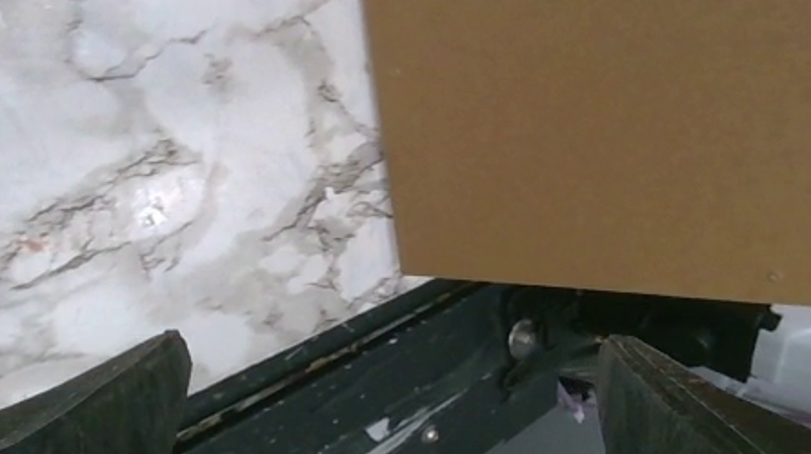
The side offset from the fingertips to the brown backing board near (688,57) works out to 0.113 m to the right.
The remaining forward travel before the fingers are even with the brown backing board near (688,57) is 0.167 m.
